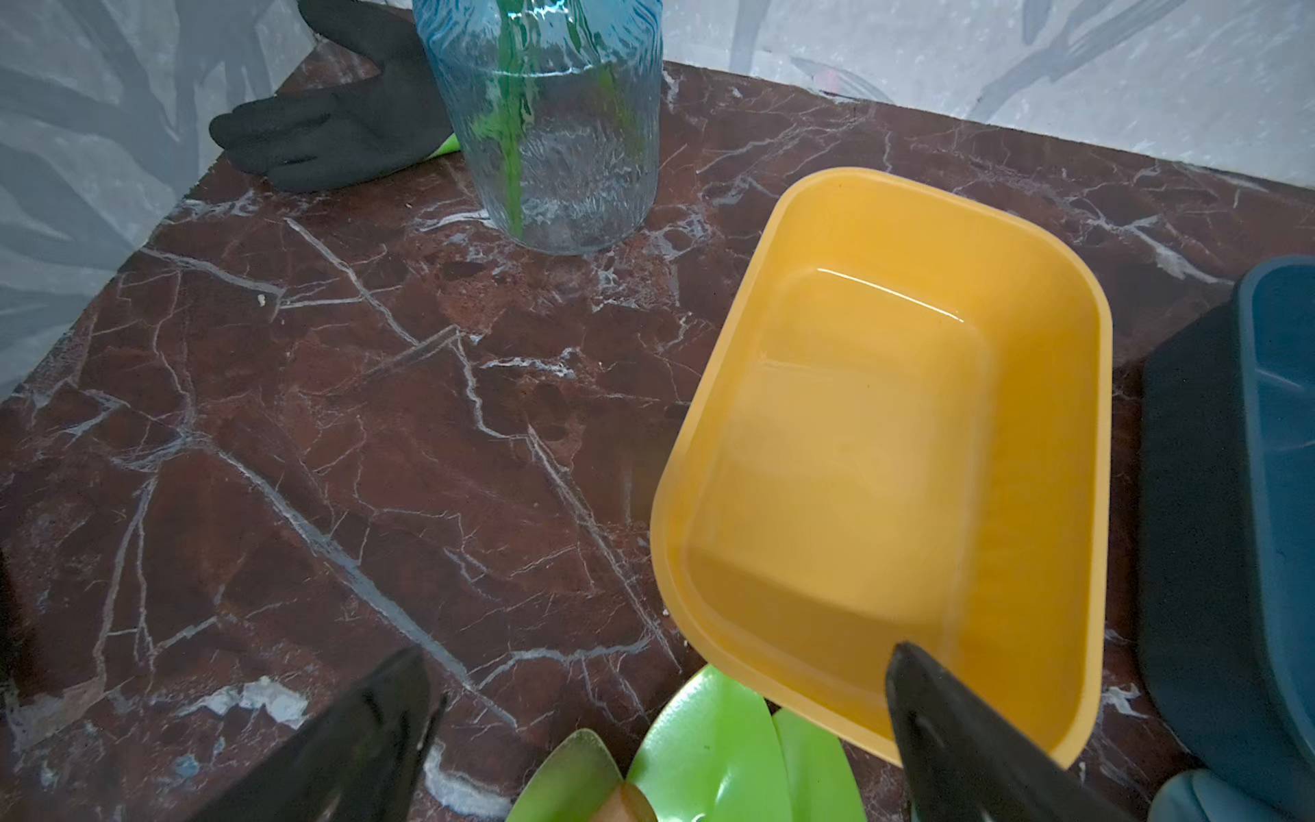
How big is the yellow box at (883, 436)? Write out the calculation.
Physical size ≈ 24.8 cm
Endpoints: (870, 753), (894, 177)
Size in pixels = √((894 - 870)² + (753 - 177)²) = 576 px
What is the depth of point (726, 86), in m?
0.378
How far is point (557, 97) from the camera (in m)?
0.224
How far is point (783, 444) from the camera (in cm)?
25.5
